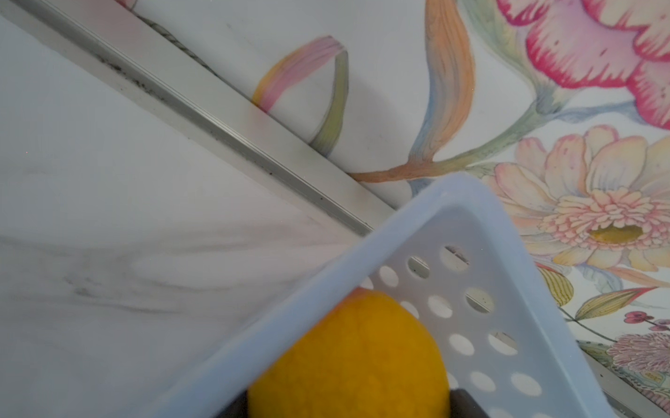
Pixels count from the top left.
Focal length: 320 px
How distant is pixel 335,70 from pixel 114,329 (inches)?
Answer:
Best guess: 5 in.
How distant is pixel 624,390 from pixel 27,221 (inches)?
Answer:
Best guess: 18 in.
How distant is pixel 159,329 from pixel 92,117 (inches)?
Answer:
Best guess: 3 in.
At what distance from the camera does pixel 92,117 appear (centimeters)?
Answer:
I'd say 12 cm.
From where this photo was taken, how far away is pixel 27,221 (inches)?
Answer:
Somewhere near 4 in.
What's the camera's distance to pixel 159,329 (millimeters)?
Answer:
Somewhere near 108 mm.
